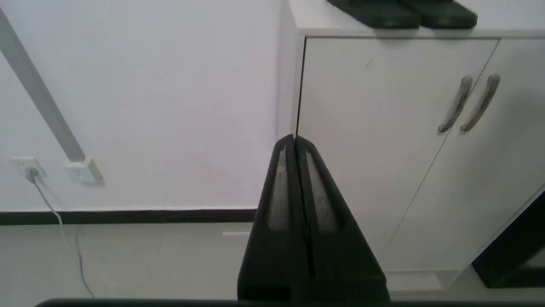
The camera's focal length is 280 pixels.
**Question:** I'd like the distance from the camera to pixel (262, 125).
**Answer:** 0.82 m

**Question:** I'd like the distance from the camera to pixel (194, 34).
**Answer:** 0.65 m

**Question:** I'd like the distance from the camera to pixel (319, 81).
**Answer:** 0.41 m

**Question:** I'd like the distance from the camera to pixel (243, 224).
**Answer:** 1.09 m

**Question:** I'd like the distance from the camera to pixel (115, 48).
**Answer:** 0.66 m

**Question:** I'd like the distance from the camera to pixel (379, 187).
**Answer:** 0.58 m

